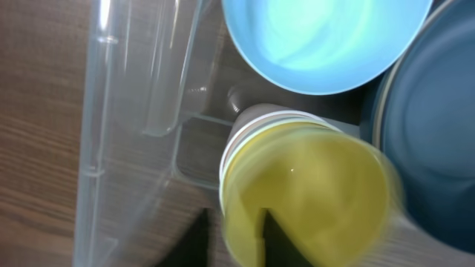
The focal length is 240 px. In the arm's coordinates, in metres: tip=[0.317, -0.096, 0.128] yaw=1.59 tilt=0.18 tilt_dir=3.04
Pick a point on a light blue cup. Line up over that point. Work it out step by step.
Light blue cup: pixel (319, 44)
Where the gripper would land: (234, 128)
Error right in the picture ≈ 0.066 m
Error up in the picture ≈ 0.074 m
Picture right, in the arm's axes = (cos(yaw), sin(yaw)) = (cos(1.59), sin(1.59)) = (-0.019, 1.000)
Picture up, in the arm's axes = (-sin(yaw), cos(yaw)) = (-1.000, -0.019)
Move = error right · picture right + error up · picture up = 0.066 · (-0.019, 1.000) + 0.074 · (-1.000, -0.019) = (-0.075, 0.065) m
New position = tip + move = (0.317, -0.096) + (-0.075, 0.065) = (0.242, -0.031) m
Distance to move = √((-0.075)² + 0.065²) = 0.099 m
Lined up already (within 0.02 m)? 0.099 ≥ 0.02, so no
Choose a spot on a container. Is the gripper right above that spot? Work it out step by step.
Container: pixel (174, 84)
Where the gripper would land: (234, 128)
Error right in the picture ≈ -0.054 m
Error up in the picture ≈ 0.041 m
Picture right, in the arm's axes = (cos(yaw), sin(yaw)) = (cos(1.59), sin(1.59)) = (-0.019, 1.000)
Picture up, in the arm's axes = (-sin(yaw), cos(yaw)) = (-1.000, -0.019)
Move = error right · picture right + error up · picture up = -0.054 · (-0.019, 1.000) + 0.041 · (-1.000, -0.019) = (-0.040, -0.055) m
New position = tip + move = (0.317, -0.096) + (-0.040, -0.055) = (0.277, -0.151) m
Distance to move = √((-0.040)² + (-0.055)²) = 0.068 m
Lined up (within 0.02 m)? 0.068 ≥ 0.02, so no
